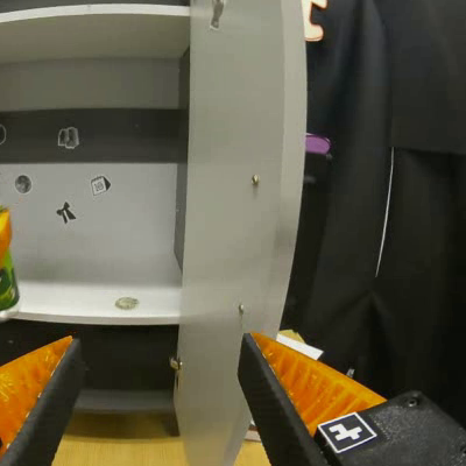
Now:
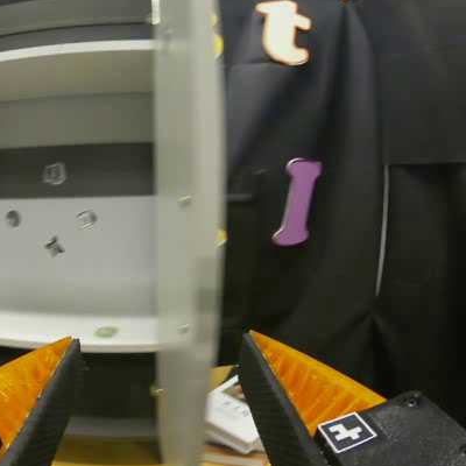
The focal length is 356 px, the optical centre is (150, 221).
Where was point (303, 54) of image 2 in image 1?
[318, 31]
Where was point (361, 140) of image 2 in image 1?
[370, 120]
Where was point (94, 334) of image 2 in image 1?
[113, 306]
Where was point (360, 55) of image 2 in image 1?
[374, 38]
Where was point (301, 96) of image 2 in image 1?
[315, 72]
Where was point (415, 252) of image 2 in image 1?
[416, 235]
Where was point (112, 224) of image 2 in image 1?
[127, 190]
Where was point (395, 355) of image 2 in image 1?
[392, 339]
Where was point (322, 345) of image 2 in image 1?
[318, 321]
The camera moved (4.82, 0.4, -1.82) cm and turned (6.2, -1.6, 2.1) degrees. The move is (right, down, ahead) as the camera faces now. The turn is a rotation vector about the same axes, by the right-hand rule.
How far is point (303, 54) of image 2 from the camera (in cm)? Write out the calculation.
In image 1: (318, 31)
Lens distortion: too large to triangulate
Depth by eye ≈ 102.3 cm
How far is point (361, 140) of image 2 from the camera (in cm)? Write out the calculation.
In image 1: (370, 120)
Lens distortion: too large to triangulate
Depth by eye ≈ 105.9 cm
